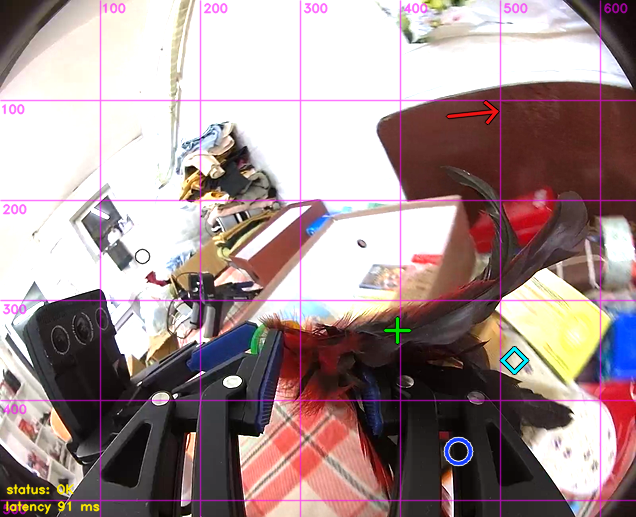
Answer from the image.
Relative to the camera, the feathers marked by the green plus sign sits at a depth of 3.7 inches.
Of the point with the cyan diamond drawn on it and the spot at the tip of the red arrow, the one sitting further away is the spot at the tip of the red arrow.
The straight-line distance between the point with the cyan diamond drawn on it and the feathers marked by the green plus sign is 6.8 inches.
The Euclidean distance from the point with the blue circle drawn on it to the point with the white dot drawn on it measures 93.5 inches.
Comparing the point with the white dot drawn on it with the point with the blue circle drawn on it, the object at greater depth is the point with the white dot drawn on it.
